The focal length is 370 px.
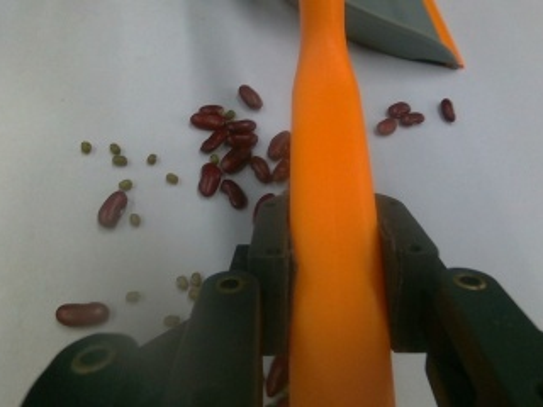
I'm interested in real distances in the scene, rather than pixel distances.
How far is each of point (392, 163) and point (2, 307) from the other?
17.5 centimetres

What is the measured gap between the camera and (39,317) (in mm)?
130

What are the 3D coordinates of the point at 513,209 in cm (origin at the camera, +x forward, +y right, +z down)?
(18.8, 13.0, 0.3)

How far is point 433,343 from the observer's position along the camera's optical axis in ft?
0.227

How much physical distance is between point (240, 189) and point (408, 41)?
0.471ft

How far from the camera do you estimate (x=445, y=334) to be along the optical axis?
0.064 metres

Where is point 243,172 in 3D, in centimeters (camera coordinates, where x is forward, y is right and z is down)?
(17.1, -1.2, -1.4)

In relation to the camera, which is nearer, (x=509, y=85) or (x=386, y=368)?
(x=386, y=368)

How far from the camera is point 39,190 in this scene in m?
0.152

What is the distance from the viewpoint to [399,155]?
0.633ft

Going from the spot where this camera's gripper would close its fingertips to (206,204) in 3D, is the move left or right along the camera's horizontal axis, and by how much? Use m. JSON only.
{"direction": "left", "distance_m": 0.044}

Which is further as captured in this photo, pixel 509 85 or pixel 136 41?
pixel 509 85

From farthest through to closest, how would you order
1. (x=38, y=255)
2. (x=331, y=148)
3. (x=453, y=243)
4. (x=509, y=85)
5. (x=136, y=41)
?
(x=509, y=85)
(x=136, y=41)
(x=453, y=243)
(x=38, y=255)
(x=331, y=148)

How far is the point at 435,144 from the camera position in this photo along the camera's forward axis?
201 millimetres

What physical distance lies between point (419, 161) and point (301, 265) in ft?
0.452

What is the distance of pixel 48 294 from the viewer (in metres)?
0.134

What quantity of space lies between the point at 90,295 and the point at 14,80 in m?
0.111

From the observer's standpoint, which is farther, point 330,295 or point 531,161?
point 531,161

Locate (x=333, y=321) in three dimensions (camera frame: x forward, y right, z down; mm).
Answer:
(75, 13, 24)

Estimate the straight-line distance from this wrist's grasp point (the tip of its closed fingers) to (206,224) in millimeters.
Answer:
62

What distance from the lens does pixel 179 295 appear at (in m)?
0.141

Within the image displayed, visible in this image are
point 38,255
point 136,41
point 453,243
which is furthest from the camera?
point 136,41

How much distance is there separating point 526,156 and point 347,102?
176 millimetres

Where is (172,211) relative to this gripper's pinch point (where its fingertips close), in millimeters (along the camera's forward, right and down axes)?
(45, -58, -3)

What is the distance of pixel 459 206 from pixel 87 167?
0.176m

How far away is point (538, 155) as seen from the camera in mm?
212

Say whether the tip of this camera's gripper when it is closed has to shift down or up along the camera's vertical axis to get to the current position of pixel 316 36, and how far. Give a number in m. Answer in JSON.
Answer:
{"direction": "up", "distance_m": 0.052}
